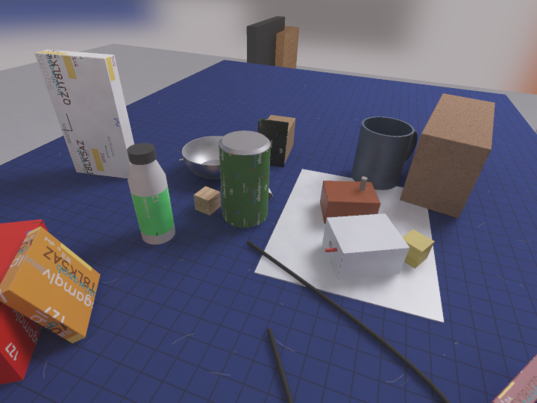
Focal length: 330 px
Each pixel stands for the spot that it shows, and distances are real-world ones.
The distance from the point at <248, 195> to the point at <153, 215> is 121 mm.
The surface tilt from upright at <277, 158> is 10°.
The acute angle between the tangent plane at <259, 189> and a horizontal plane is 90°.
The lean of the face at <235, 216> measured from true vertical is 0°.
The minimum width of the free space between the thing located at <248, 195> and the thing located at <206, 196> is 11 mm.
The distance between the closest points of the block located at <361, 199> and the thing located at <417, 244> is 53 mm.
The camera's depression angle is 36°.
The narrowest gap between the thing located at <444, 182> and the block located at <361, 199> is 59 mm.
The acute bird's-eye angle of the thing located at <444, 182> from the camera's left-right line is 59°.
